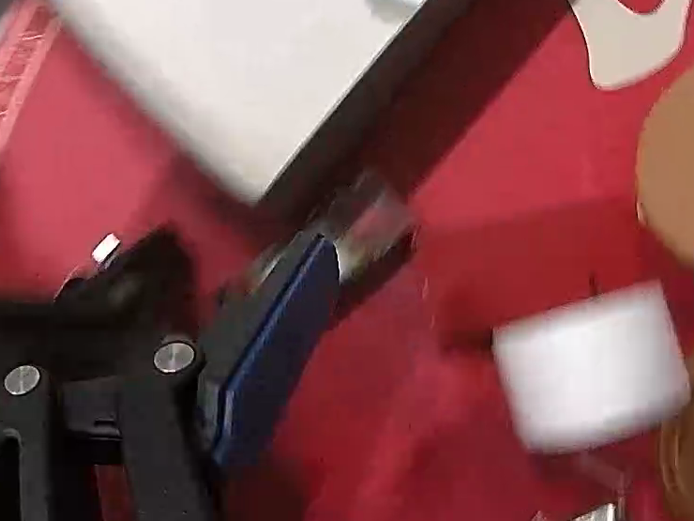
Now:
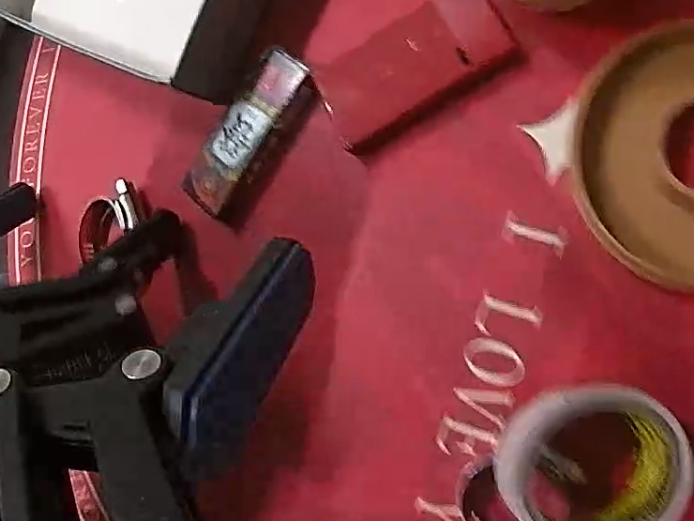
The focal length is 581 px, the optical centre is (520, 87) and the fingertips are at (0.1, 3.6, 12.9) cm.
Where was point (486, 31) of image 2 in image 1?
[621, 264]
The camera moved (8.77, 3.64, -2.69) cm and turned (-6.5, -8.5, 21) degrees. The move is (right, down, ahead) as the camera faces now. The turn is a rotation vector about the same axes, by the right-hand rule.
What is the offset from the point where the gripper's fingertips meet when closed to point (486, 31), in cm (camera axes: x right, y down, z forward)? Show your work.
Same point in image 1: (621, 264)
Lens distortion: small
With the camera's turn undone = (621, 264) rotated by (6.5, 8.5, -21) degrees = (754, 137)
Parallax in x = 754 − 486 = 268 px
Pixels from centre = 754 − 520 = 234 px
Depth = (focal length × move right − pixels from centre × move ahead) / parallax = (581 × 8.77 − 234 × (-2.69)) / 268 = (5095.37 − (-629.46)) / 268 = 5724.83 / 268 = 21.4 cm
Right of the camera = (x − centre x) × depth / focal length = (486 − 520) × 21.4 / 581 = -1.3 cm
Down from the camera = (y − centre y) × depth / focal length = (31 − 87) × 21.4 / 581 = -2.1 cm
Offset = (right, down, depth) − fingertips = (-1.3, -2.1, 21.4) − (0.1, 3.6, 12.9) = (-1.4, -5.7, 8.5) cm
Between the fingers? no
